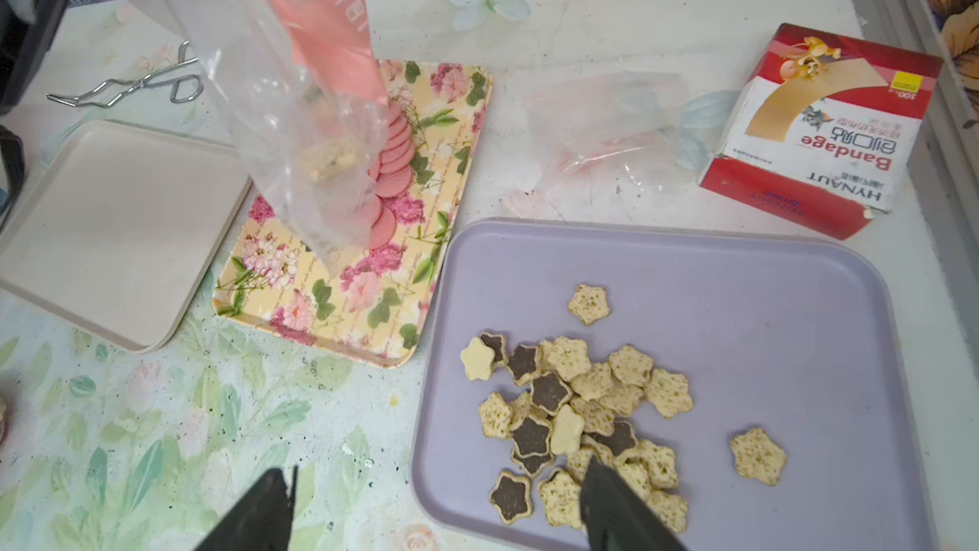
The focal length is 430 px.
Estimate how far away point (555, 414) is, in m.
0.306
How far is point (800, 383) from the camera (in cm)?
28.8
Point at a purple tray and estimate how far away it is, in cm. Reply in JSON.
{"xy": [767, 316], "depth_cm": 30.7}
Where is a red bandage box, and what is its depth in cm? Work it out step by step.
Location: (831, 108)
Endpoints: (786, 218), (854, 38)
Span in pixels = sqrt((854 - 786)**2 + (218 - 38)**2) = 192 px
Actual span ~ 14.1 cm
Depth = focal length * actual span / span in pixels = 430 * 14.1 / 192 = 31.6 cm
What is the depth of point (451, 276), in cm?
37.2
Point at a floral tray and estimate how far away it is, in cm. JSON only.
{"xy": [357, 311], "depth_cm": 37.8}
